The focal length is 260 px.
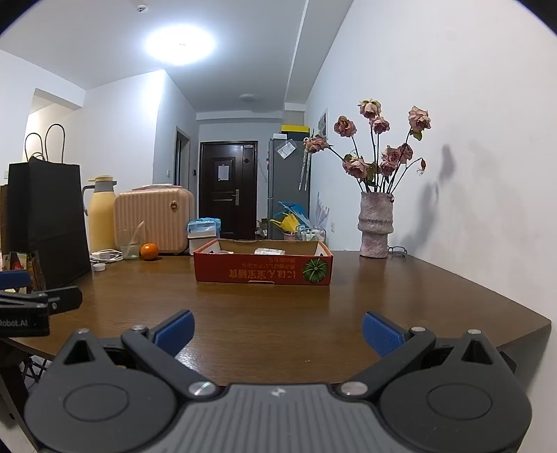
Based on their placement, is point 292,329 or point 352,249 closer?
point 292,329

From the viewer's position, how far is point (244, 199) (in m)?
5.09

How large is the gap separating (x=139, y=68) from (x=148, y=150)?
46.58 inches

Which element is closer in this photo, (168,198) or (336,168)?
(168,198)

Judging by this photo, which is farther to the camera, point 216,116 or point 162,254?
point 216,116

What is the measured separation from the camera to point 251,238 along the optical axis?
5.24 m

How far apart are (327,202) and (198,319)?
7.365 ft

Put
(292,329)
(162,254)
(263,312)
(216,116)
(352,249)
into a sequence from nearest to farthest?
(292,329)
(263,312)
(162,254)
(352,249)
(216,116)

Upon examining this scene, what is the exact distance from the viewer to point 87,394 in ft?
0.14

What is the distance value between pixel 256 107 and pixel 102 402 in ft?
16.54

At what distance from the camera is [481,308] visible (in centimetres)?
42.4

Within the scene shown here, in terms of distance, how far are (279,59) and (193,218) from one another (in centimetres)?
276.5

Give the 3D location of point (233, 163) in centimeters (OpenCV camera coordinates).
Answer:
(-93.7, -177.0, 493.8)

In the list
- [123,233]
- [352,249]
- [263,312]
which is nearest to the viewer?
[263,312]

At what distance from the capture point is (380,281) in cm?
64.0

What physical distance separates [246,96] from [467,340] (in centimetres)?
456.6

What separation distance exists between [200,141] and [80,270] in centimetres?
489.4

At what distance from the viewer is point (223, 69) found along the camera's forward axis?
2.74 m

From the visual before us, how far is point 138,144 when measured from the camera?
2.67 m

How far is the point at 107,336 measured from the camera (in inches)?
12.48

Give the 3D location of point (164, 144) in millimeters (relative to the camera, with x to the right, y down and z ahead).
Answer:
(-1557, -1451, 3027)

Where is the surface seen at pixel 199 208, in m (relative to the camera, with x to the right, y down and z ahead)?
(-1.623, -0.881, 5.057)

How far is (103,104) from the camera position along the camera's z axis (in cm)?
249.5
